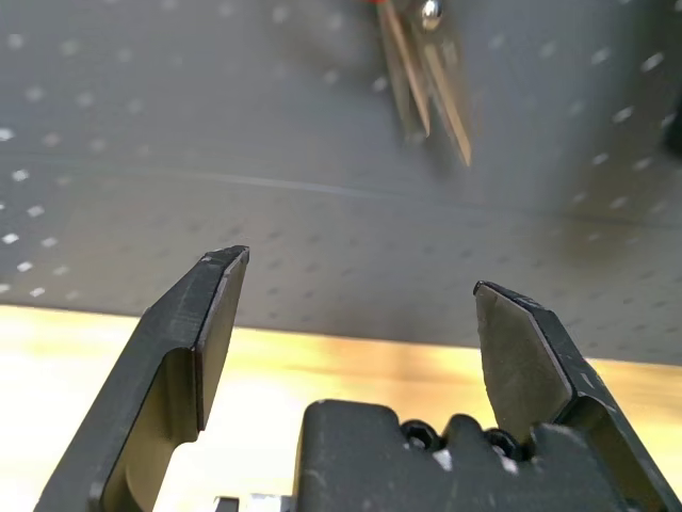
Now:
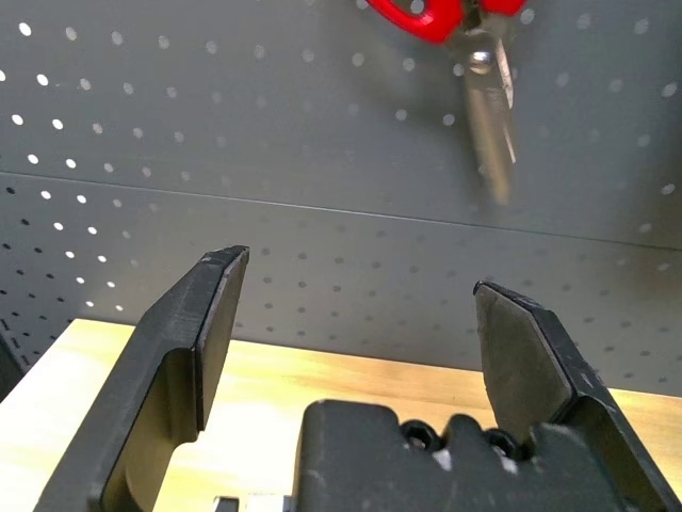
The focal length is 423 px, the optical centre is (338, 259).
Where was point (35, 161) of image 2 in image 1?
out of view
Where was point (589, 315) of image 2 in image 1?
[528, 284]
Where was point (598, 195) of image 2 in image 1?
[534, 163]
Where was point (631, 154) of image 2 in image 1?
[564, 120]
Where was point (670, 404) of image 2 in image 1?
[602, 367]
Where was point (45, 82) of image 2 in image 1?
out of view
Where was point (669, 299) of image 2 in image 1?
[602, 266]
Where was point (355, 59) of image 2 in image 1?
[278, 14]
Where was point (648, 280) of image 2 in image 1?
[583, 248]
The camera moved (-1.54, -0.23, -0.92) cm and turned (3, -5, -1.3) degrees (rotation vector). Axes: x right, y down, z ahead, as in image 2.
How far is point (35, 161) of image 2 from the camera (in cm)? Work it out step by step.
In image 1: out of view, so can't triangulate
Estimated depth ≈ 24.9 cm
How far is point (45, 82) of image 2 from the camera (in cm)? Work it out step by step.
In image 1: out of view, so can't triangulate
Estimated depth ≈ 22.0 cm
